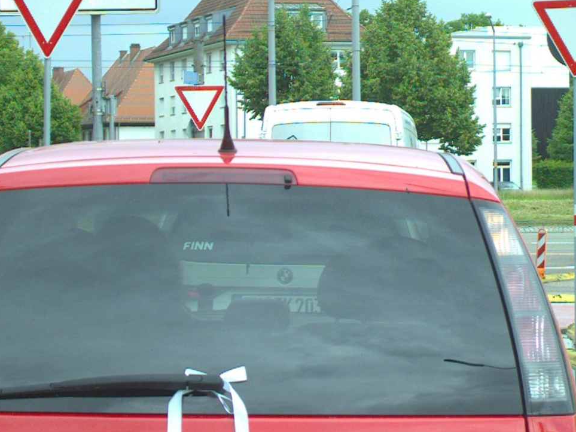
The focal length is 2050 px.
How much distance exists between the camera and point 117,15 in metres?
23.2

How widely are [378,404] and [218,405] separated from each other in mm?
307

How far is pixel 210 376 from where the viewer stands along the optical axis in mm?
4084

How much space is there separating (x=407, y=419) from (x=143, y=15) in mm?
19603

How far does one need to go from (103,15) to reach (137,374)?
64.1ft

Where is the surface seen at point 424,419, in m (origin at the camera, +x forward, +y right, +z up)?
(3.92, 0.26, -0.39)

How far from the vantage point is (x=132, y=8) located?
76.3 feet

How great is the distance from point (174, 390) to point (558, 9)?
15.6 meters

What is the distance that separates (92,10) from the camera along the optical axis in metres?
19.1

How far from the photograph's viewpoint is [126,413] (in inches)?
157

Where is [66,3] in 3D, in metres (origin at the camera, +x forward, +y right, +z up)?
(19.07, -2.05, 1.96)

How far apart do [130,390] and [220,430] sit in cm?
20

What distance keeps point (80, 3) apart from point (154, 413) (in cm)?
1548

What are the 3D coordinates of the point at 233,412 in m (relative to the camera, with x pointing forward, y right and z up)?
(3.95, -0.10, -0.38)

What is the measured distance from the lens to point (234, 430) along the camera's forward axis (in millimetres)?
3957

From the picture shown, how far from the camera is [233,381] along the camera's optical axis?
3.99 metres

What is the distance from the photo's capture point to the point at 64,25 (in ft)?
62.8

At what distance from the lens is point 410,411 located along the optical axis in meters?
3.93
